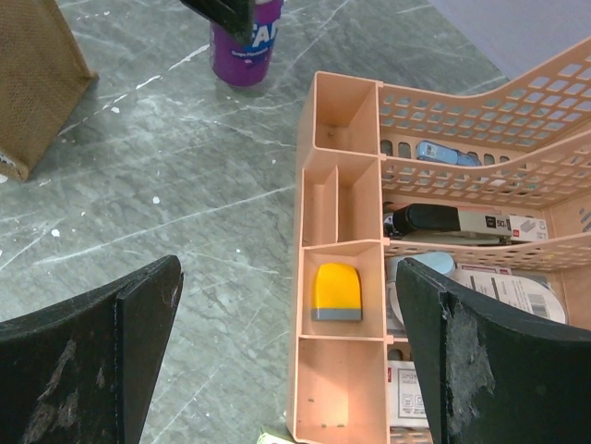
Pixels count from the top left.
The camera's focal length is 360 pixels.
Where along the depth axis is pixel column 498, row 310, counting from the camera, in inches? 3.5
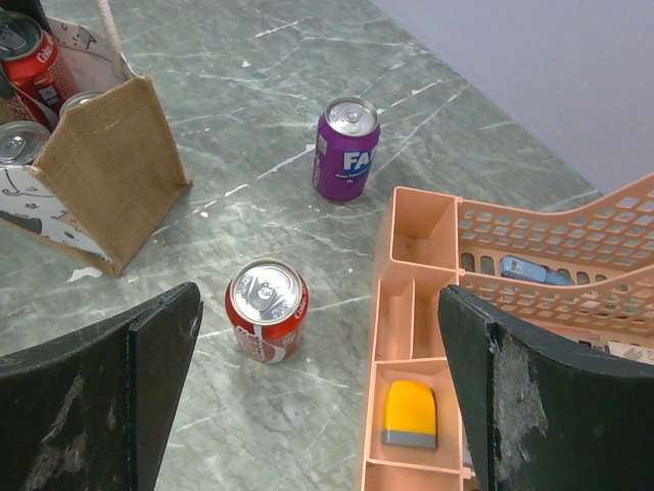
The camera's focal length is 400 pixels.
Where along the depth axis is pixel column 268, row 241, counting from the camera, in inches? 17.8
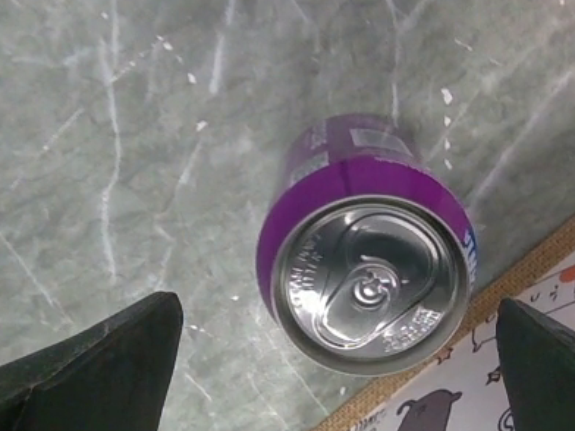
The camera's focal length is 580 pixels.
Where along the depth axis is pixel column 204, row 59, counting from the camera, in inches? 9.8
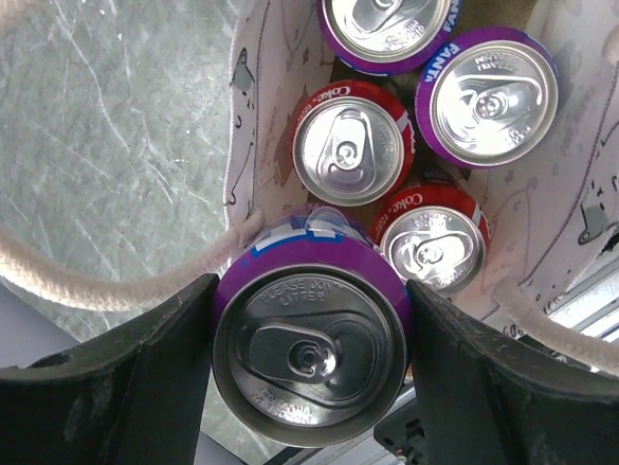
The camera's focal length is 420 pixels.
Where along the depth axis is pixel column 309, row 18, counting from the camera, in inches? 7.8
